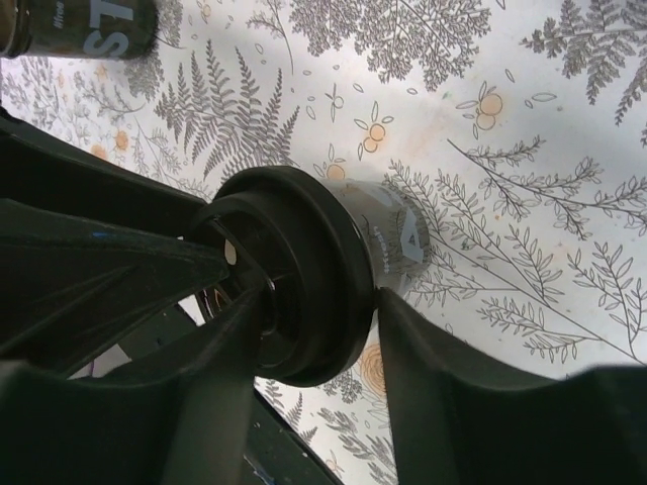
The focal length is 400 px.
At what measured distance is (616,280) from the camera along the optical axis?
171mm

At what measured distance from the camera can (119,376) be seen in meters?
0.07

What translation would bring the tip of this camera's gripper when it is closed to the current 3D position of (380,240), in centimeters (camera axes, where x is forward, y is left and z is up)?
(2.2, -2.6, 2.2)

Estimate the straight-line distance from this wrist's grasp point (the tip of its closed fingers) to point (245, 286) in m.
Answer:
0.03

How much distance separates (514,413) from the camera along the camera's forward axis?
4.7 centimetres

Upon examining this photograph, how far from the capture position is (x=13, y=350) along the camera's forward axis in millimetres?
126

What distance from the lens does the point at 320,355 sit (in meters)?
0.14

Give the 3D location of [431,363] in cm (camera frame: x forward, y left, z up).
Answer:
(7.9, -2.1, -2.3)

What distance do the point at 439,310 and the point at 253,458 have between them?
0.24m

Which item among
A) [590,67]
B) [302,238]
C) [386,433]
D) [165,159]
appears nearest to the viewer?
[302,238]

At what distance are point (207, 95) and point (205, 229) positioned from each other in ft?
0.59

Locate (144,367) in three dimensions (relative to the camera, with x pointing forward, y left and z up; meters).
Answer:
(0.076, 0.035, -0.023)

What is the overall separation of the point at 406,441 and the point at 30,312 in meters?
0.12

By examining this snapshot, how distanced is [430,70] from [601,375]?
0.20 m

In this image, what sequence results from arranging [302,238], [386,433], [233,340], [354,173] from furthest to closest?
[386,433] → [354,173] → [302,238] → [233,340]

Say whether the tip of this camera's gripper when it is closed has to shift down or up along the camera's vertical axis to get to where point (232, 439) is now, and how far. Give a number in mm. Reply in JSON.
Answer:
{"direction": "down", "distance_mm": 28}

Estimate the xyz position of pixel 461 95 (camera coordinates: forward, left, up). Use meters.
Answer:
(0.193, -0.067, 0.074)

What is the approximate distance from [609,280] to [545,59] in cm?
10.0

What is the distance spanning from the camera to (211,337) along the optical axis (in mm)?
94

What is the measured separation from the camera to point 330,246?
0.14 meters

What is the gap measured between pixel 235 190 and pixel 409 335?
9.4 centimetres

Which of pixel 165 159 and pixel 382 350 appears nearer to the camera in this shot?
pixel 382 350

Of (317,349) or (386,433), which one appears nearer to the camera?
(317,349)

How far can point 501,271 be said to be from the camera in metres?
0.20

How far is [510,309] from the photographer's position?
19.9cm

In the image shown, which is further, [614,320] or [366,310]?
[614,320]

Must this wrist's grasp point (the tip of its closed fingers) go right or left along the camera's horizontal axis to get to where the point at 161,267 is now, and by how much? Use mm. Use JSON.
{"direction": "left", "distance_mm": 56}
